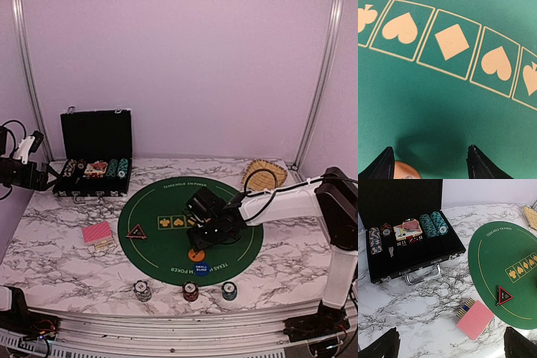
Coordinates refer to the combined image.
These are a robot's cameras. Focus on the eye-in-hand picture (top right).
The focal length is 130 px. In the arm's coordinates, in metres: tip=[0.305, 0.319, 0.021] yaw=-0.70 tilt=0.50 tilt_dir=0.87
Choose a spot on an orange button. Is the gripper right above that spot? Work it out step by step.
Orange button: pixel (405, 172)
Spot straight below the gripper: (431, 150)
Offset right in the picture ≈ -0.024 m
Offset up in the picture ≈ -0.023 m
Picture right, in the arm's axes = (cos(yaw), sin(yaw)) = (cos(-0.70), sin(-0.70)) = (0.765, -0.644)
Picture up, in the arm's axes = (-sin(yaw), cos(yaw)) = (0.644, 0.765)
Move = offset right * picture right + offset up * picture up = -0.024 * (0.765, -0.644) + (-0.023) * (0.644, 0.765) = (-0.033, -0.002) m
Target = tip + move = (0.305, 0.319) + (-0.033, -0.002) = (0.272, 0.317) m
Distance to move = sqrt((-0.033)^2 + (-0.002)^2) = 0.033 m
Lined up (within 0.02 m)? 0.033 >= 0.02, so no
